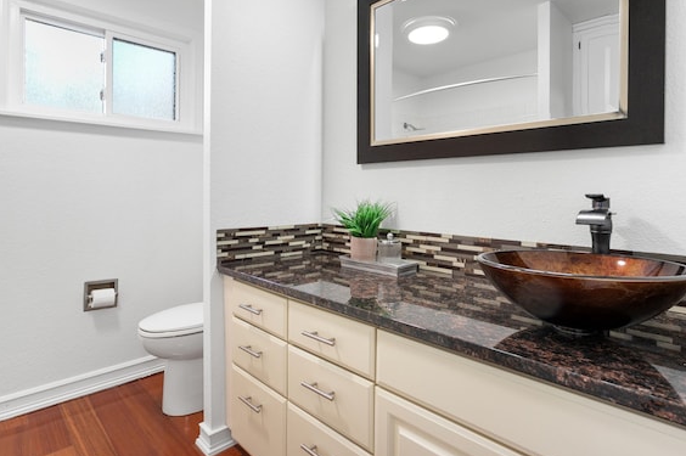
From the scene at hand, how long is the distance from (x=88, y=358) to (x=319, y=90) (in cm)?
201

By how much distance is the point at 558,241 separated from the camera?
1.22 metres

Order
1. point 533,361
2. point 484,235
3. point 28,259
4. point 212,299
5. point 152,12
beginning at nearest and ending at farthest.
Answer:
point 533,361 → point 484,235 → point 212,299 → point 28,259 → point 152,12

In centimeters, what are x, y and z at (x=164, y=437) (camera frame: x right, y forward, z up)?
(-83, 180, -97)

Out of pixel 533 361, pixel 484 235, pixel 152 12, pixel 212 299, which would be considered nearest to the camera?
pixel 533 361

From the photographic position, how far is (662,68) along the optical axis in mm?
1003

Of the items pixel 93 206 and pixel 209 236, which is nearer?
pixel 209 236

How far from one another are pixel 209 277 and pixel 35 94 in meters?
1.51

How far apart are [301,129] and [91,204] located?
1305 mm

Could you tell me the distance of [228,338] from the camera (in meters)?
1.67

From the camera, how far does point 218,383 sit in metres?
1.69

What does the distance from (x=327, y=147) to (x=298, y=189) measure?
0.28 m

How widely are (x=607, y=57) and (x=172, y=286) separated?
253cm

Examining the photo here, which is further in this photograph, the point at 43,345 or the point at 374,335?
the point at 43,345

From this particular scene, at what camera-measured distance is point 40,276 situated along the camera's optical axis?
2035 mm

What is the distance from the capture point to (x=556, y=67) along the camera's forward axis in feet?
3.93

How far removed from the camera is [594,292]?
0.70 metres

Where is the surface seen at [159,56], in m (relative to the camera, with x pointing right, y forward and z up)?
(-1.23, 2.51, 1.15)

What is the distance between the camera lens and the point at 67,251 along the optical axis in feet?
6.93

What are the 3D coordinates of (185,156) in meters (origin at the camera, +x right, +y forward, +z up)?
(-1.06, 2.54, 0.48)

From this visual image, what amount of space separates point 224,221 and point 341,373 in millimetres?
880

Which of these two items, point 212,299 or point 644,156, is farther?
point 212,299

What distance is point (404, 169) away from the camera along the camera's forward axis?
165 centimetres
